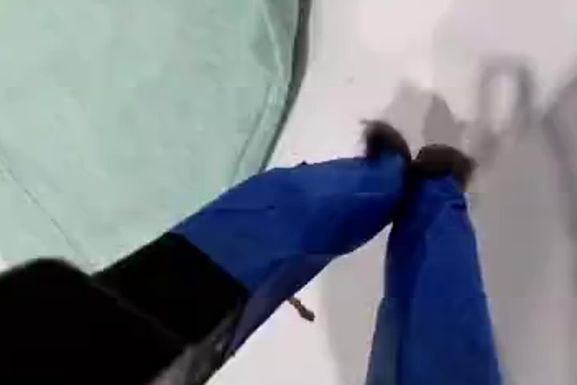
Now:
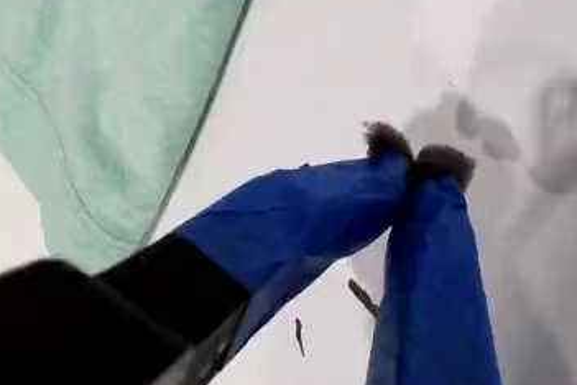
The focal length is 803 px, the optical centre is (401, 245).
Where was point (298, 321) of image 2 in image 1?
hidden
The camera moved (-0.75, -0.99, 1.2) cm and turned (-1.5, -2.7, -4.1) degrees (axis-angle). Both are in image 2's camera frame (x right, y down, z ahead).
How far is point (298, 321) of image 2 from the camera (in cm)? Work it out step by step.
Match in image 1: hidden, so can't triangulate
Depth: about 20.3 cm
